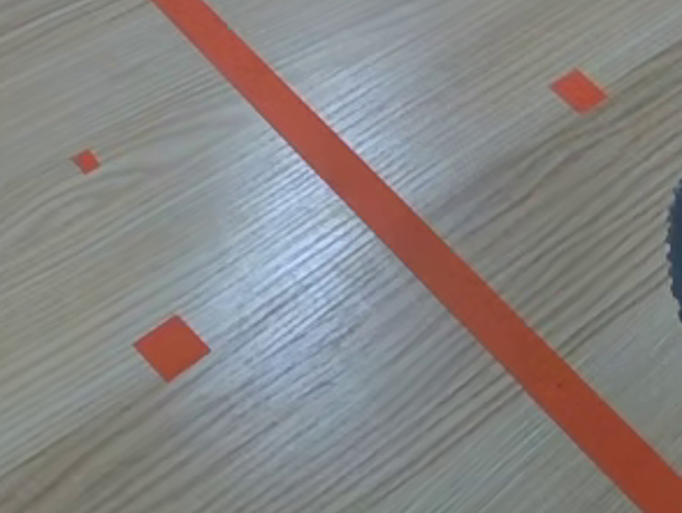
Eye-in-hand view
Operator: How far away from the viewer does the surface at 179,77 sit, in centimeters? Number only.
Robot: 39.2
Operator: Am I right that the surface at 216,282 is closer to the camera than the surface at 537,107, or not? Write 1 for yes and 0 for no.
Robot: 1
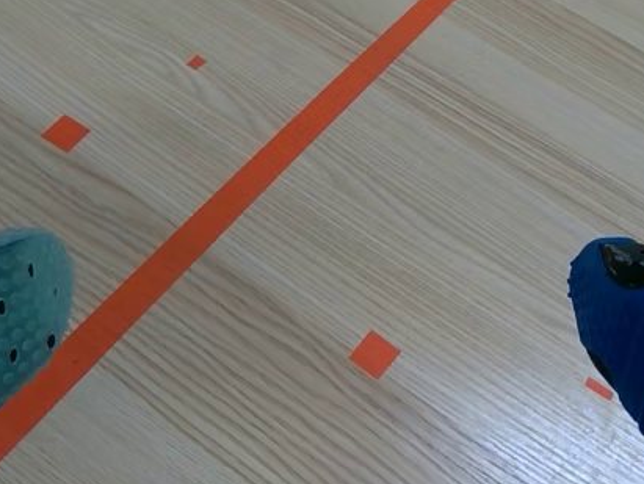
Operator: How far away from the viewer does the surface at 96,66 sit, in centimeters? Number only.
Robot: 38.5
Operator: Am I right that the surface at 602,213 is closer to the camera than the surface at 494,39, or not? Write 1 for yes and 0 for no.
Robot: 1
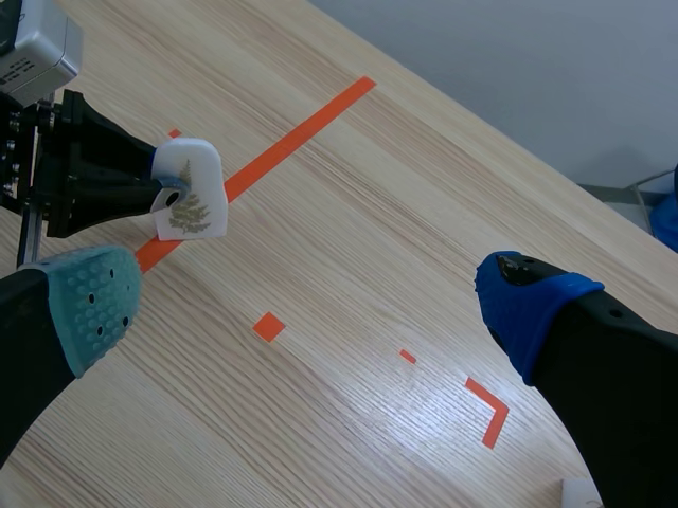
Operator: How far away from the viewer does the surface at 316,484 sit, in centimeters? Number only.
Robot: 29.1
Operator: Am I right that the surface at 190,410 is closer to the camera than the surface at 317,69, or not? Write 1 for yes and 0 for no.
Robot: 1
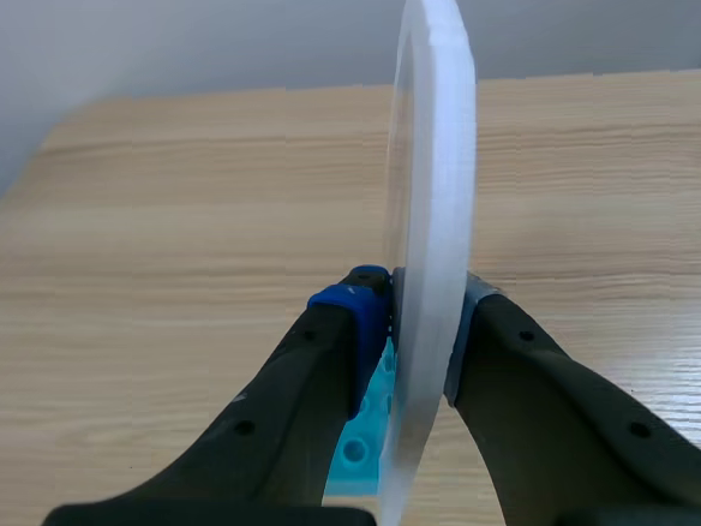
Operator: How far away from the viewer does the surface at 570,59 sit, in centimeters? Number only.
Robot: 75.5
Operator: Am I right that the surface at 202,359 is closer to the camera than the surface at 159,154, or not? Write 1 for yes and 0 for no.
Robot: 1
